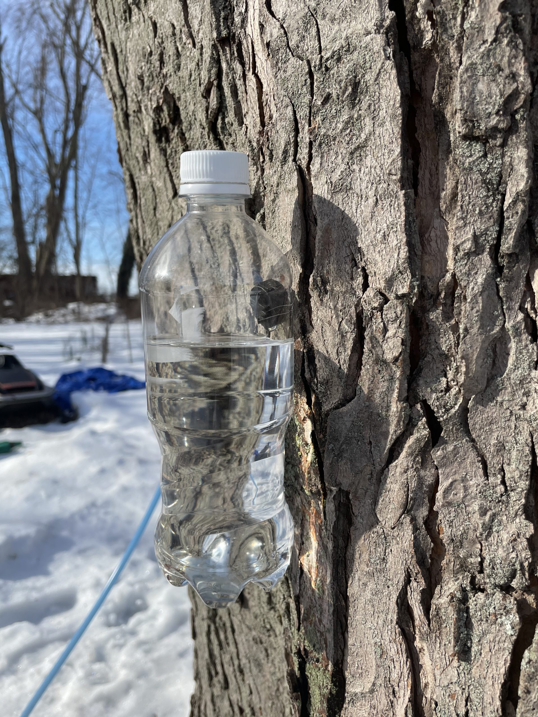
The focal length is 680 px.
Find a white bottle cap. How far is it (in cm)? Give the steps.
Position in the image: (214, 173)
Endpoints: (179, 171), (247, 174)
Apparent size = sqrt((247 - 179)**2 + (174 - 171)**2) = 68 px
Real size ~ 2.9 cm
Distance from the camera = focal length * real size / apparent size = 680 * 2.9 / 68 = 29.0 cm
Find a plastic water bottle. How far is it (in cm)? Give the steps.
Position in the image: (219, 384)
Endpoints: (211, 151), (226, 603)
Apparent size = sqrt((226 - 211)**2 + (603 - 151)**2) = 452 px
Real size ~ 21.8 cm
Distance from the camera = focal length * real size / apparent size = 680 * 21.8 / 452 = 32.8 cm
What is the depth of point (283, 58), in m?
0.29
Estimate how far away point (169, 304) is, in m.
0.34
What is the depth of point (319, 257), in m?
0.29
